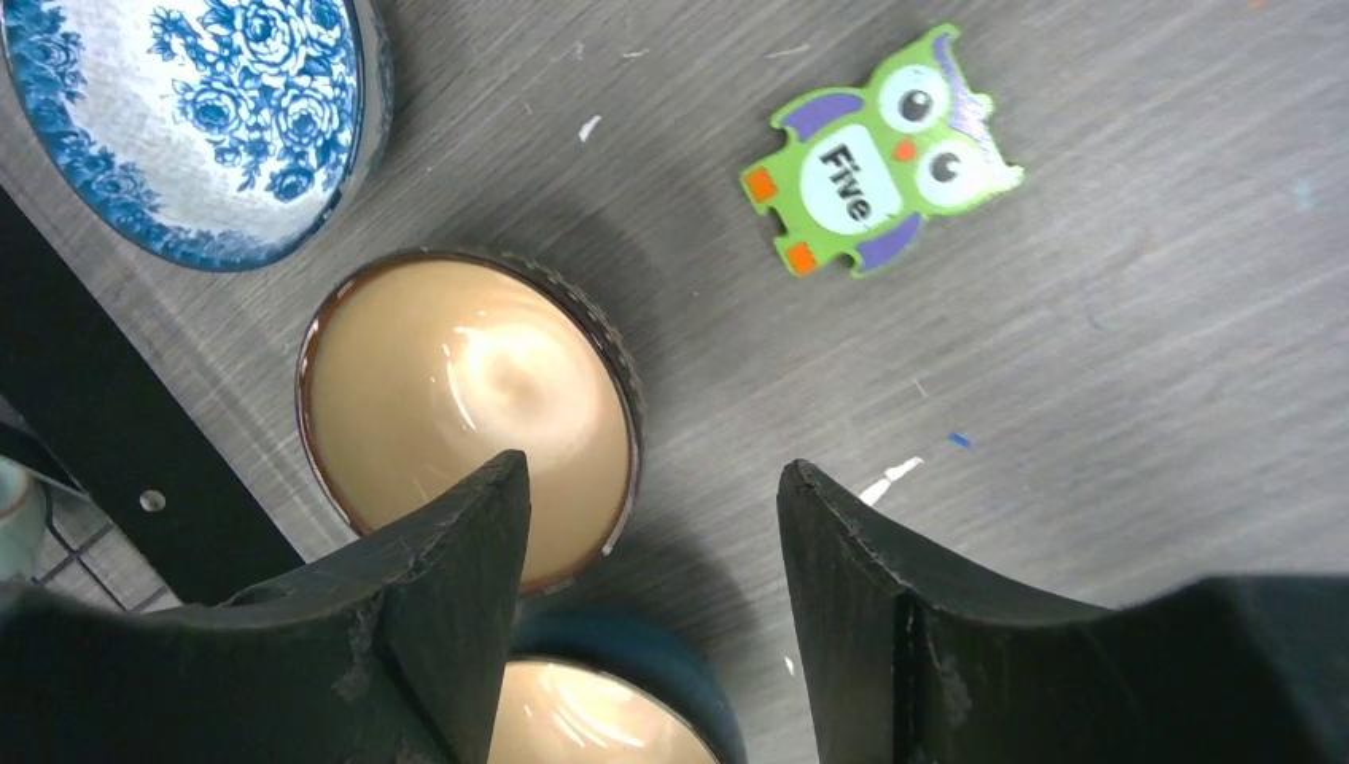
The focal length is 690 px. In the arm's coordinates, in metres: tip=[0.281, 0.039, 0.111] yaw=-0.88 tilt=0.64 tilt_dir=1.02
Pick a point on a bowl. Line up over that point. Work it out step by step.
Bowl: pixel (465, 362)
Where the gripper would land: (723, 366)
Gap right in the picture ≈ -0.088 m
Gap up in the picture ≈ 0.002 m
Picture right, in the arm's axes = (cos(yaw), sin(yaw)) = (cos(-0.88), sin(-0.88)) = (0.637, -0.771)
Picture up, in the arm's axes = (-sin(yaw), cos(yaw)) = (0.771, 0.637)
Move = gap right × picture right + gap up × picture up = -0.088 × (0.637, -0.771) + 0.002 × (0.771, 0.637) = (-0.055, 0.069) m
Goal = tip + move = (0.281, 0.039) + (-0.055, 0.069) = (0.226, 0.108) m
Distance to move = √((-0.055)² + 0.069²) = 0.088 m
Lined up before the move (within 0.02 m)? 0.088 ≥ 0.02, so no
